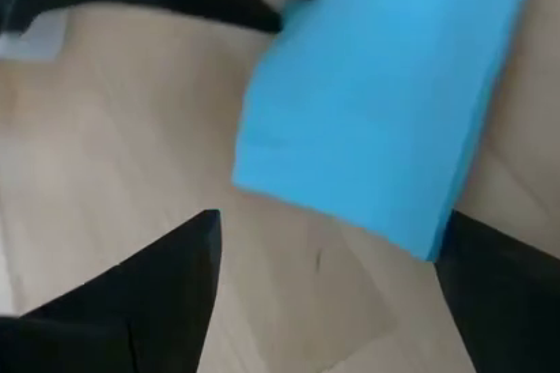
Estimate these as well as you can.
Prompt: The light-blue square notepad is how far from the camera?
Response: 124 mm.

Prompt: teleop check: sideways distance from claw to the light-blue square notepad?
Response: Right 16 mm.

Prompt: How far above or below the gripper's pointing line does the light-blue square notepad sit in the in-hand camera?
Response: Up 31 mm.

